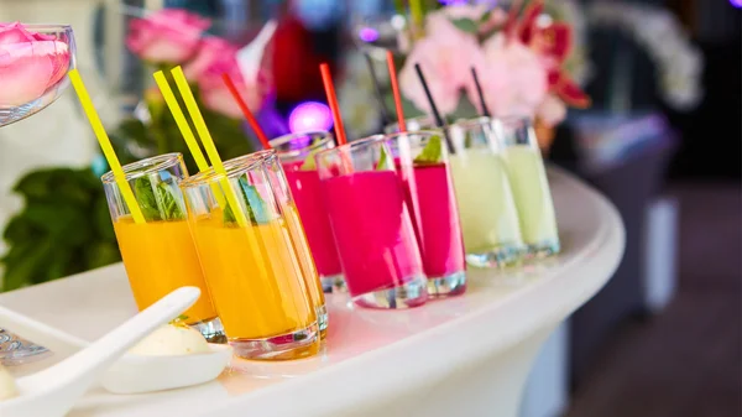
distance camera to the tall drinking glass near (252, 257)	87.4 centimetres
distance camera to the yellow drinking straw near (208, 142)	87.4 centimetres
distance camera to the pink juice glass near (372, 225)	98.7 centimetres
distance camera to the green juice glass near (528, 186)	115.5 centimetres
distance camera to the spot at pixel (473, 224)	112.2 centimetres
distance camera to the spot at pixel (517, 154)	115.2 centimetres
